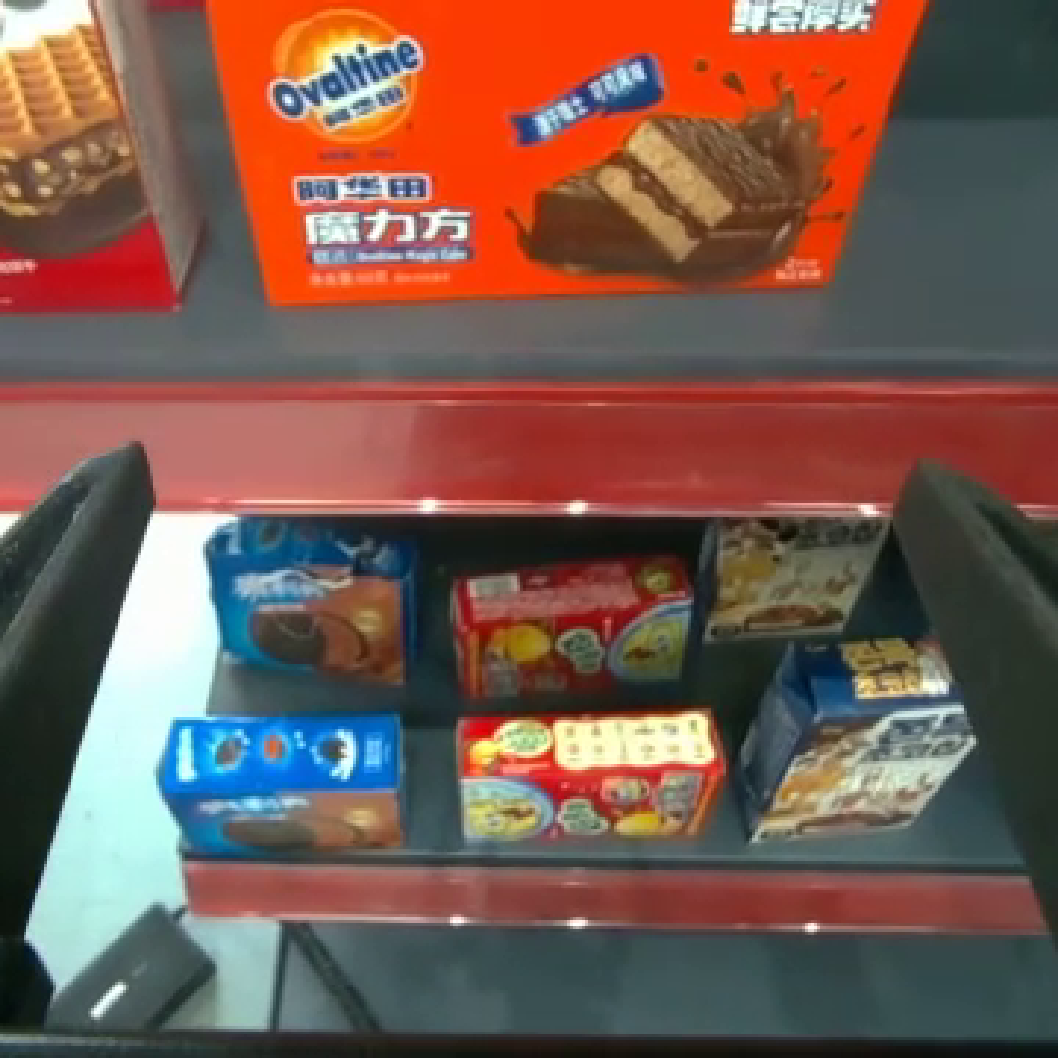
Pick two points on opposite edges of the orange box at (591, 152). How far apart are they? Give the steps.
True size ≈ 16.8 cm
Endpoints: (239, 152), (871, 152)
Size in the image = 871 - 239 = 632 px
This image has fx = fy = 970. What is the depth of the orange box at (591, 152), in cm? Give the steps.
Depth = focal length * true size / size in the image = 970 * 16.8 / 632 = 25.8 cm
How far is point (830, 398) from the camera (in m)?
0.266
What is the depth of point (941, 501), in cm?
11.7
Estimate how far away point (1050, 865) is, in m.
0.094
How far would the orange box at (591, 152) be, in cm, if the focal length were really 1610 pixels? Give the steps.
Depth = focal length * true size / size in the image = 1610 * 16.8 / 632 = 42.8 cm
